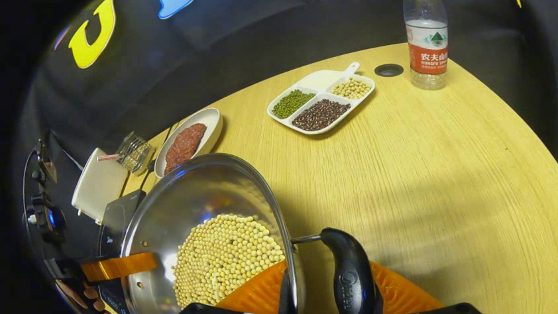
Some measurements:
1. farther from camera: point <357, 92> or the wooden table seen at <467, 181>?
I think point <357, 92>.
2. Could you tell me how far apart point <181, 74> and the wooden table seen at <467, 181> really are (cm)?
I'd say 69.9cm.
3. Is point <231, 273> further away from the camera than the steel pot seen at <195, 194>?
No.
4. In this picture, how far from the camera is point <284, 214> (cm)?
Depth: 23.8cm.
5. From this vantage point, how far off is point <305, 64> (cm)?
Depth: 51.6cm.
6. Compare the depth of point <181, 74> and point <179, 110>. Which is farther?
That's point <179, 110>.
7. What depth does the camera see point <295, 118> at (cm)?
Point <295, 118> sits about 33.2cm away.
